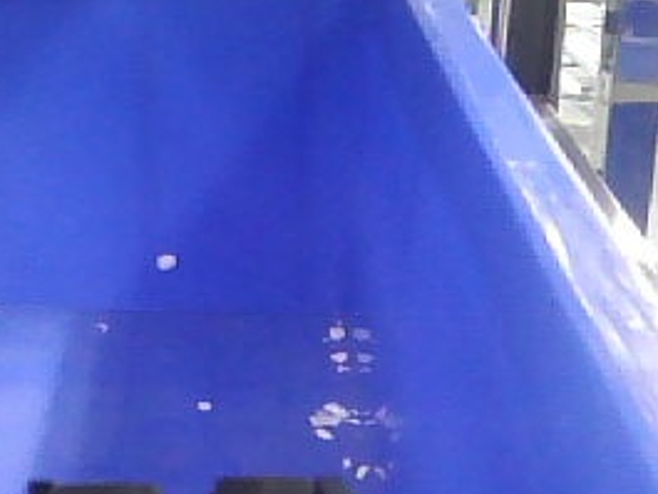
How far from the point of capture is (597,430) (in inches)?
8.54

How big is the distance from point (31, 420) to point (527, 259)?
0.268 metres

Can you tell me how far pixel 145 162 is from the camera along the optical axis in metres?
0.522

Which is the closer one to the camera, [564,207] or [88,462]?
[564,207]

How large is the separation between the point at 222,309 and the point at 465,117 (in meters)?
0.249

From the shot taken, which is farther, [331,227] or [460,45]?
[331,227]

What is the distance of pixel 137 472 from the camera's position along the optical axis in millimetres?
446

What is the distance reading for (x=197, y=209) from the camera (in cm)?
53.3

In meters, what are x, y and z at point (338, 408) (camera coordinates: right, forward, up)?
(0.004, 0.490, -0.064)

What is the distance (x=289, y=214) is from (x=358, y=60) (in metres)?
0.077

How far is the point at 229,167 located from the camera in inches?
20.71

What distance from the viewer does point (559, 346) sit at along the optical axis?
0.784 feet

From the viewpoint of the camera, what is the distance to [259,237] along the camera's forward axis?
0.540 meters

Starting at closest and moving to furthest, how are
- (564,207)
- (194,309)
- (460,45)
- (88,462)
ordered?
(564,207) < (460,45) < (88,462) < (194,309)

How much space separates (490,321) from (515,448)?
0.116ft

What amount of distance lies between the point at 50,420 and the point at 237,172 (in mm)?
134

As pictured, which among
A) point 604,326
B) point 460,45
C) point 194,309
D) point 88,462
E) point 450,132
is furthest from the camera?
point 194,309

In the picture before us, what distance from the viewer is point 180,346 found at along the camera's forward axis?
524 millimetres

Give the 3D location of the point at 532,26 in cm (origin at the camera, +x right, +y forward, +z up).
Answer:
(14.0, 87.9, 15.4)

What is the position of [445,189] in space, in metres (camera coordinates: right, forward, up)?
(0.032, 0.350, 0.016)

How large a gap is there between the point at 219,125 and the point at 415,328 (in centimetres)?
15.8

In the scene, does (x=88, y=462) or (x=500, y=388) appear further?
(x=88, y=462)

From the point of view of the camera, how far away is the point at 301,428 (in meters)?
0.477
